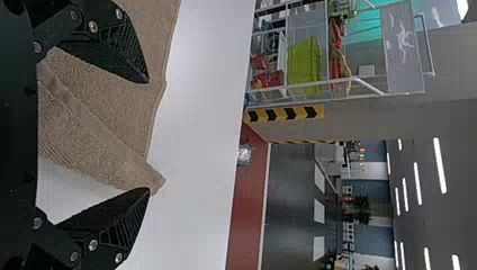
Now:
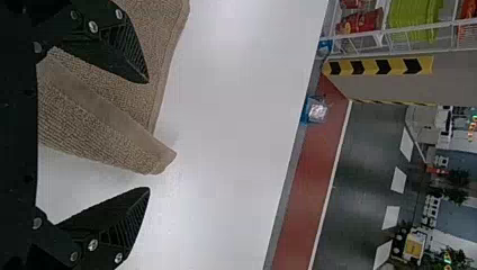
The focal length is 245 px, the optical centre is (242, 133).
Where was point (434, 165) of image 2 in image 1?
[343, 194]
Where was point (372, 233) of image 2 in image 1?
[306, 266]
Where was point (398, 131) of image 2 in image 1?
[311, 166]
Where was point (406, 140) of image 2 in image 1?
[318, 174]
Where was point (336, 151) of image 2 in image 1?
[264, 190]
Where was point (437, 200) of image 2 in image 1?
[351, 225]
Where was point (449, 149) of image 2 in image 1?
[350, 178]
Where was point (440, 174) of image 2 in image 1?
[348, 202]
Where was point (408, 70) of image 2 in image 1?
[308, 115]
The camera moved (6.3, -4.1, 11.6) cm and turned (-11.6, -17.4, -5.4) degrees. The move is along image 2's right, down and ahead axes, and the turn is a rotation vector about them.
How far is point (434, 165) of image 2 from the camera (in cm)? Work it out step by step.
Match in image 1: (343, 194)
Lens distortion: small
Corrected for the turn = (343, 194) rotated by (11.6, 17.4, 5.4) degrees = (434, 164)
Disparity in y = 164 - 165 = -1 px, too small to triangulate
Depth by eye ≈ 1075.0 cm
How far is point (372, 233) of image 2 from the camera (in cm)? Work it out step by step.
Match in image 1: (306, 266)
Lens distortion: small
Corrected for the turn = (306, 266) rotated by (11.6, 17.4, 5.4) degrees = (373, 228)
Disparity in y = 228 - 233 = -5 px, too small to triangulate
Depth by eye ≈ 489.4 cm
